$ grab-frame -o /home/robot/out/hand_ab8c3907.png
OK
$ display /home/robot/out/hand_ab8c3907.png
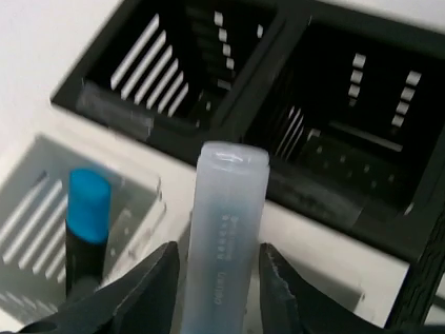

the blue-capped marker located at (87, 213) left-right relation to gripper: left
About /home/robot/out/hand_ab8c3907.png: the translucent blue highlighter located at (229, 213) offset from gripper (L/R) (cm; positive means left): -0.5
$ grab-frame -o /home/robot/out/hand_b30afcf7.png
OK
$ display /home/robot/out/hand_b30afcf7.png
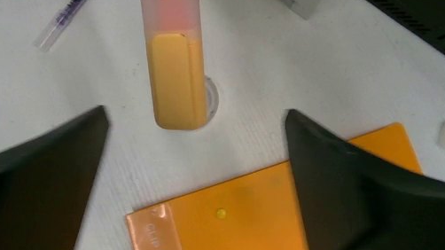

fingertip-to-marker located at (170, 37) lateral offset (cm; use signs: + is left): 0.9
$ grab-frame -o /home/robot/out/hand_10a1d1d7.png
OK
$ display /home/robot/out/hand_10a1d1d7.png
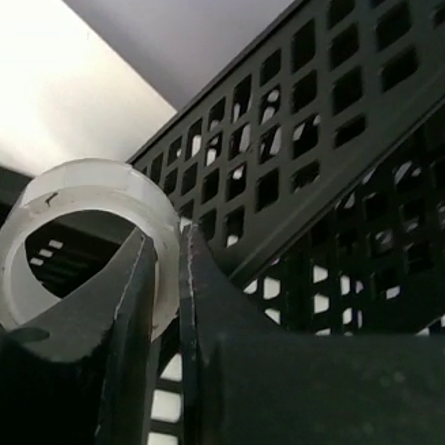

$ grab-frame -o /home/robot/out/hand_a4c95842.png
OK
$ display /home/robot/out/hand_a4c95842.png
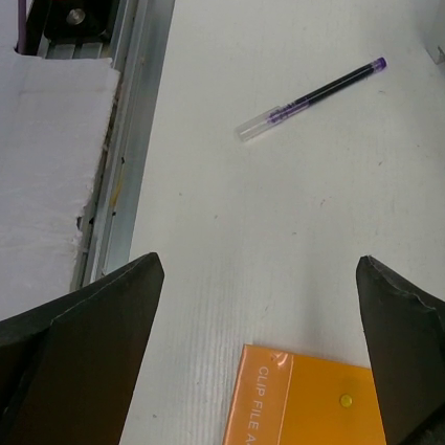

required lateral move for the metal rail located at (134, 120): left
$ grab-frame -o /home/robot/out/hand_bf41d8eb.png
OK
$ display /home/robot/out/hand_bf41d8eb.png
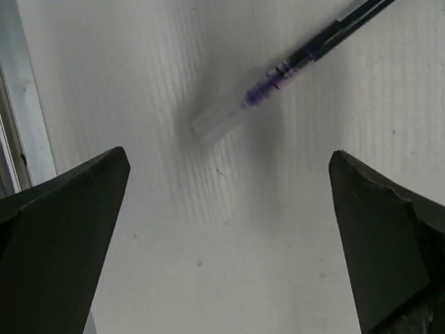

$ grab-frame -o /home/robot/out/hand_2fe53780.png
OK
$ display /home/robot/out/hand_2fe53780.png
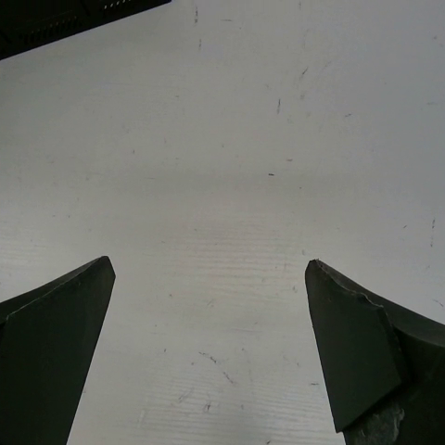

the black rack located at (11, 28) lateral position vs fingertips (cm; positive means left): 19.6
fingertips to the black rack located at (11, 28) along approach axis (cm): 27.6
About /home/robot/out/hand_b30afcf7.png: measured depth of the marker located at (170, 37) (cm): 13.5
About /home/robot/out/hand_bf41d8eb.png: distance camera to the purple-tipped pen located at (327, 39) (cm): 17.3
